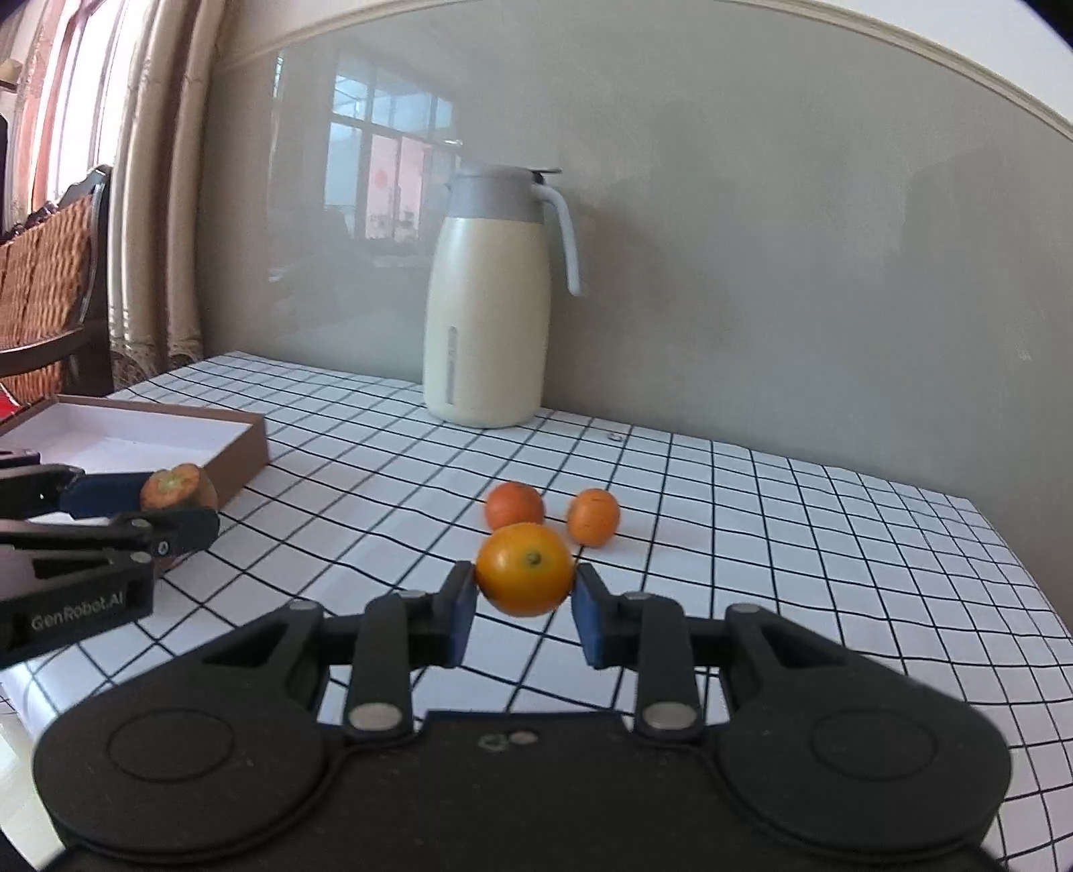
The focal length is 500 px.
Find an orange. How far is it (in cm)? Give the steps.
Position in the image: (525, 569)
Opposite edges: (525, 522), (525, 617)
Size in the image = 617 − 522 = 95 px
Actual size ≈ 2.8 cm
Distance from the camera = focal length × actual size / size in the image = 500 × 2.8 / 95 = 14.7 cm
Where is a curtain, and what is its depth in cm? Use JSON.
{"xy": [155, 182], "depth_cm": 57.7}
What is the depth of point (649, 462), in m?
0.48
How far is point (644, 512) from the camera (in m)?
0.40
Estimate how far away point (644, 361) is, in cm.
56.0
